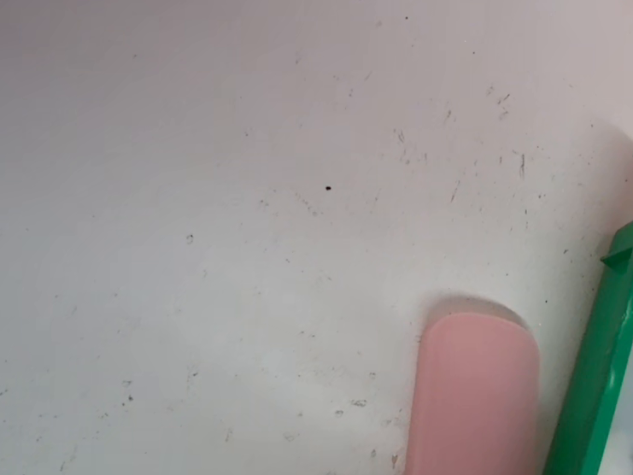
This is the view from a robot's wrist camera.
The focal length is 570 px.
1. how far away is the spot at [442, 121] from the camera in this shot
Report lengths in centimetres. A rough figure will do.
about 37 centimetres
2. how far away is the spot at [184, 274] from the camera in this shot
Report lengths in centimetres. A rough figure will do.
about 32 centimetres
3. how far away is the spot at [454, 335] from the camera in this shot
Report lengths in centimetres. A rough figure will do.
about 33 centimetres
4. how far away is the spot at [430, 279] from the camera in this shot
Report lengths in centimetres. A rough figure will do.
about 34 centimetres
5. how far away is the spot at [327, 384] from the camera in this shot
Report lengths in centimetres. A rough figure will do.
about 31 centimetres
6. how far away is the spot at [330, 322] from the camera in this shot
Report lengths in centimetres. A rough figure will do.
about 32 centimetres
